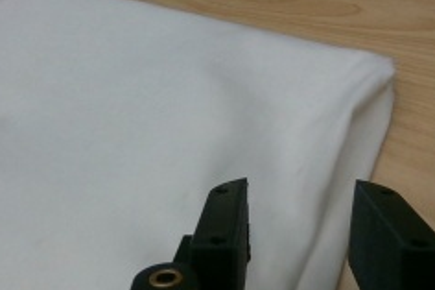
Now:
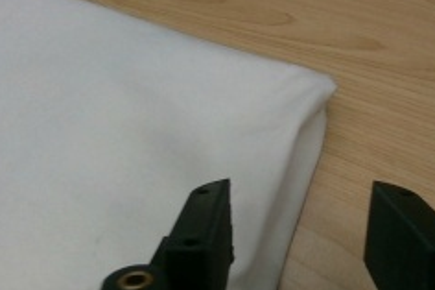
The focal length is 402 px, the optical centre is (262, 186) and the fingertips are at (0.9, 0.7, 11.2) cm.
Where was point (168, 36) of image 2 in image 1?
[247, 32]
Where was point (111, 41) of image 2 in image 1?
[198, 42]
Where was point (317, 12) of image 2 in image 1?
out of view
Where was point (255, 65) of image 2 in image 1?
[325, 52]
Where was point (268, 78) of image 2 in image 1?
[335, 65]
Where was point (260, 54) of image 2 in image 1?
[330, 43]
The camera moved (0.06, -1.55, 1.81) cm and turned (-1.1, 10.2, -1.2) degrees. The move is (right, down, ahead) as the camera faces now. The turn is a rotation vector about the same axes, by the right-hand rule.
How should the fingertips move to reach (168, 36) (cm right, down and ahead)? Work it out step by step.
Same point in image 1: (247, 32)
Lens distortion: small, but the point shifts too little to triangulate reliably
Estimated depth ~ 19.3 cm
Right of the camera = (x - centre x) * depth / focal length = (168 - 262) * 19.3 / 402 = -4.5 cm
Down from the camera = (y - centre y) * depth / focal length = (36 - 186) * 19.3 / 402 = -7.2 cm
Offset = (right, down, depth) - fingertips = (-4.5, -7.2, 19.3) - (0.9, 0.7, 11.2) = (-5.4, -7.9, 8.1) cm
Between the fingers? no
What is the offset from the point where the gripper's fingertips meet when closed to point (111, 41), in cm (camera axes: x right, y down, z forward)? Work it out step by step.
Same point in image 1: (198, 42)
Lens distortion: small
Without the rotation = (198, 42) rotated by (1.1, -10.2, 1.2) degrees = (124, 24)
Shift in y = 24 - 41 = -17 px
Pixels from centre = 24 - 186 = -162 px
Depth = (focal length * move down - pixels from centre * move ahead) / shift = (402 * (-1.55) - (-162) * 1.81) / (-17) = (-623.1 - (-293.22)) / (-17) = -329.88 / (-17) = 19.4 cm
Right of the camera = (x - centre x) * depth / focal length = (111 - 262) * 19.4 / 402 = -7.3 cm
Down from the camera = (y - centre y) * depth / focal length = (41 - 186) * 19.4 / 402 = -7.0 cm
Offset = (right, down, depth) - fingertips = (-7.3, -7.0, 19.4) - (0.9, 0.7, 11.2) = (-8.2, -7.7, 8.2) cm
Between the fingers? no
